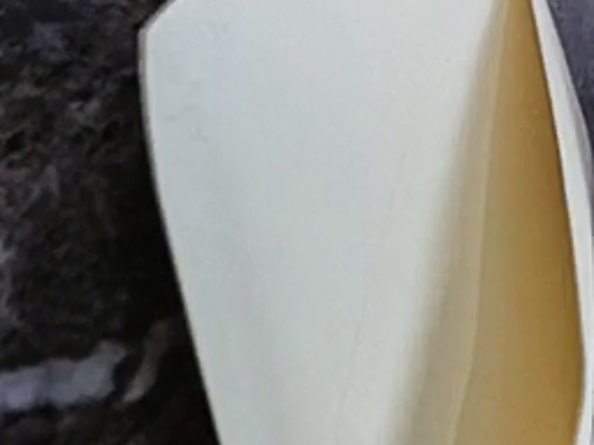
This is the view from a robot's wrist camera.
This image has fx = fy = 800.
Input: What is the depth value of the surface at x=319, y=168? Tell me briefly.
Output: Approximately 12.2 cm.
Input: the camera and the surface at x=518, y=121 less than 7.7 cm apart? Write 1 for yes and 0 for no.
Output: 0
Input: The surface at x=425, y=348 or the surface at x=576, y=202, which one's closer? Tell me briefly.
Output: Should be the surface at x=425, y=348.
